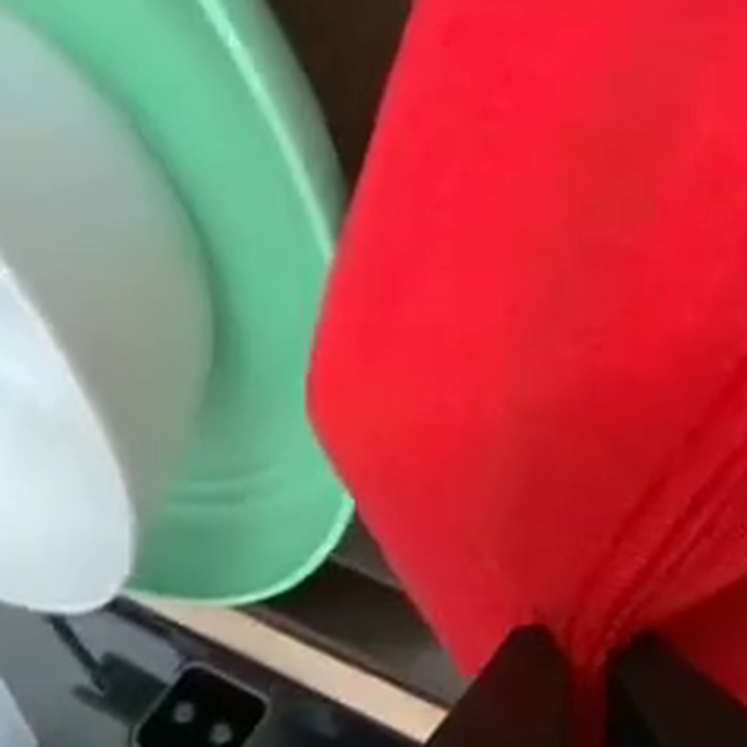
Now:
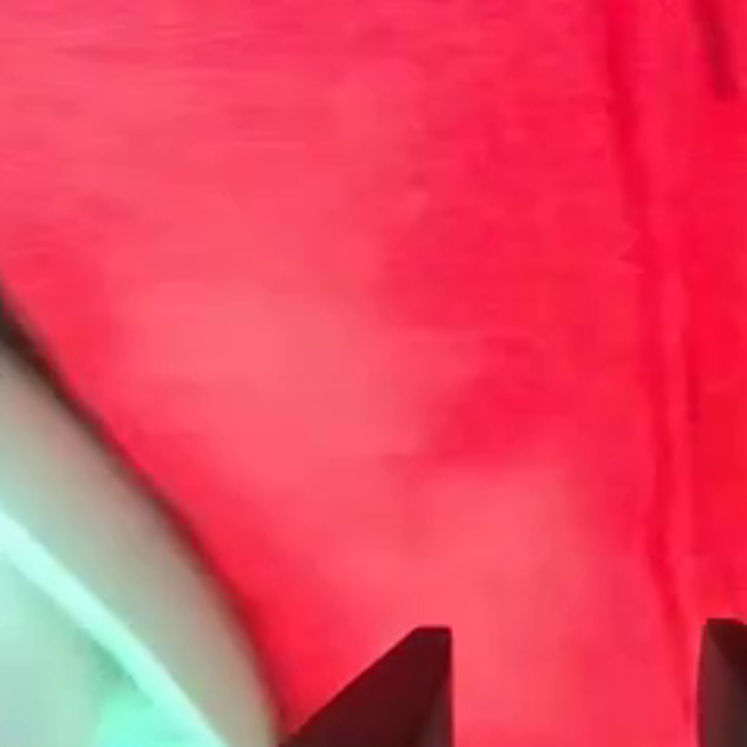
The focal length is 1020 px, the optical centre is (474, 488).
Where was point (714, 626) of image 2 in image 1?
on the gripper
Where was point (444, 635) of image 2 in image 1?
on the gripper
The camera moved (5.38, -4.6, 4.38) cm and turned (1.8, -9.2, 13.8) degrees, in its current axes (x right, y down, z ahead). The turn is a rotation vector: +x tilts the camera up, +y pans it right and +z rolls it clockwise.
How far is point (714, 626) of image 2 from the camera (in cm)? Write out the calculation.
In image 1: it moves with the camera, so can't triangulate
Depth ≈ 10.2 cm
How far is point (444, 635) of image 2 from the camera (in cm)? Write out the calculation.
In image 1: it moves with the camera, so can't triangulate
Depth ≈ 10.2 cm
